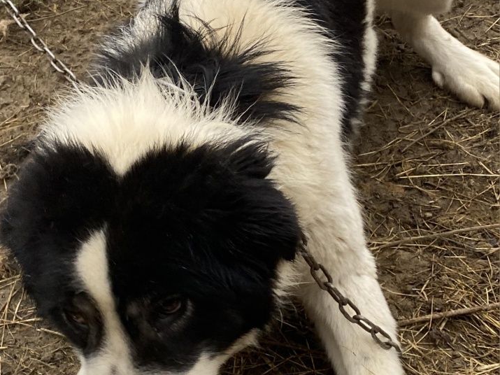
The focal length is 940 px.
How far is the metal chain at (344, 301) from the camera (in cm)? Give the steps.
Edges: (300, 239), (401, 355)
Actual size ≈ 14.1 cm
Apparent size = √((401 − 300)² + (355 − 239)²) = 154 px
Distance = focal length × actual size / apparent size = 940 × 14.1 / 154 = 86.1 cm
